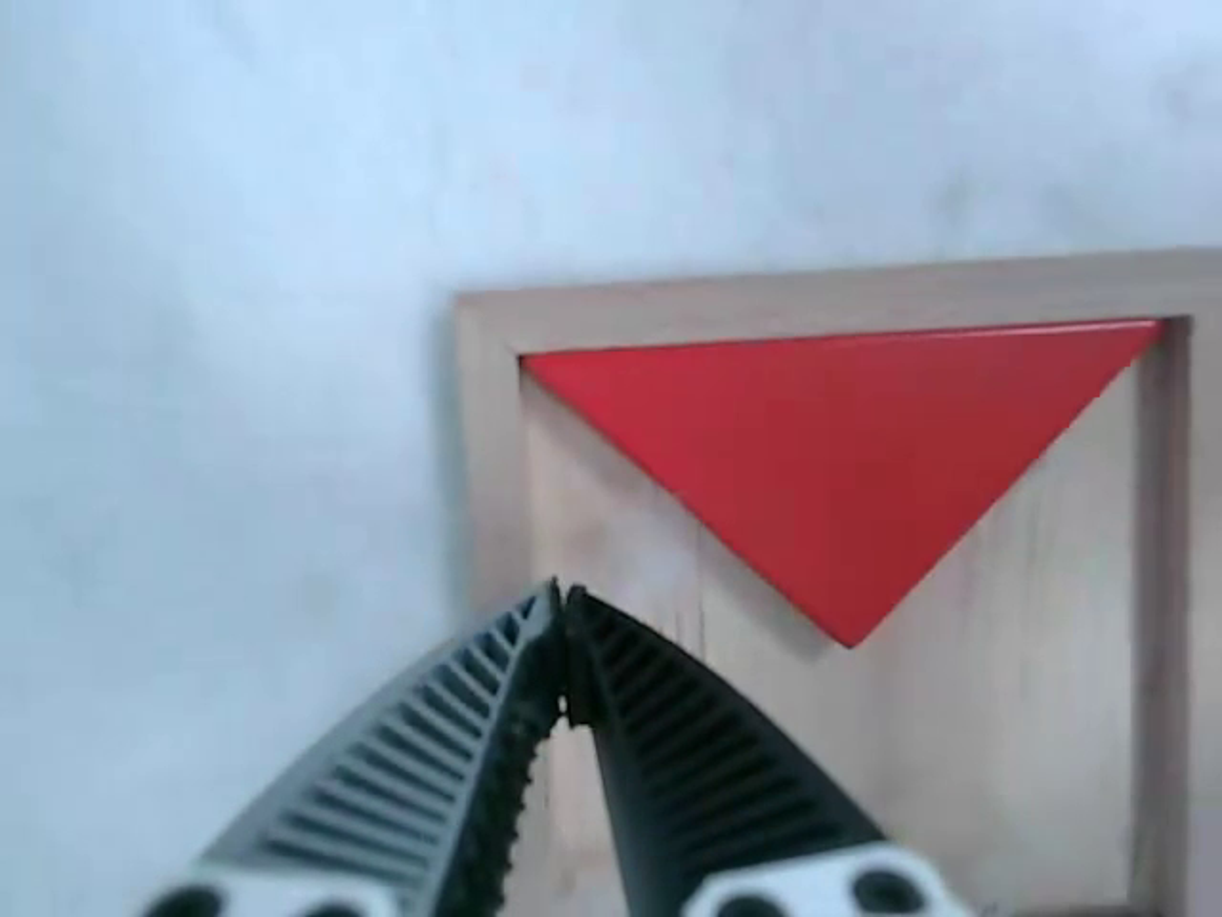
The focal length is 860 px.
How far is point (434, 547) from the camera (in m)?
0.140
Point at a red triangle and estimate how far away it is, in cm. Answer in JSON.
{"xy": [850, 442], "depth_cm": 13.4}
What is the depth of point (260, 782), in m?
0.146
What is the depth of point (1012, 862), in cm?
14.5
